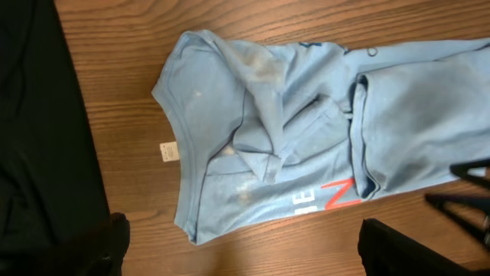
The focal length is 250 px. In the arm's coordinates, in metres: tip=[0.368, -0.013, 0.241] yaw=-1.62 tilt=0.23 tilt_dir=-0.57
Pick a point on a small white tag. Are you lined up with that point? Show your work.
Small white tag: at (169, 149)
Spot straight below the gripper: (224, 115)
Offset right in the picture: about -0.075 m
Offset up in the picture: about -0.046 m
Picture right, in the arm's axes = (cos(yaw), sin(yaw)) = (cos(-1.62), sin(-1.62)) = (-0.049, -0.999)
Picture up, in the arm's axes = (-sin(yaw), cos(yaw)) = (0.999, -0.049)
Move = offset right * picture right + offset up * picture up = -0.075 * (-0.049, -0.999) + (-0.046) * (0.999, -0.049) = (-0.042, 0.077) m
New position = tip + move = (0.368, -0.013) + (-0.042, 0.077) = (0.326, 0.064) m
Length of the move = sqrt((-0.042)^2 + 0.077^2) = 0.088 m
Lined up (within 0.02 m)? 0.088 >= 0.02, so no
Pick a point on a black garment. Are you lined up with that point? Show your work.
Black garment: at (53, 202)
Spot straight below the gripper: (224, 115)
Offset right in the picture: about -0.231 m
Offset up in the picture: about -0.112 m
Picture right, in the arm's axes = (cos(yaw), sin(yaw)) = (cos(-1.62), sin(-1.62)) = (-0.049, -0.999)
Picture up, in the arm's axes = (-sin(yaw), cos(yaw)) = (0.999, -0.049)
Move = offset right * picture right + offset up * picture up = -0.231 * (-0.049, -0.999) + (-0.112) * (0.999, -0.049) = (-0.101, 0.236) m
New position = tip + move = (0.368, -0.013) + (-0.101, 0.236) = (0.267, 0.223) m
Length of the move = sqrt((-0.101)^2 + 0.236^2) = 0.257 m
Lined up (within 0.02 m)? 0.257 >= 0.02, so no
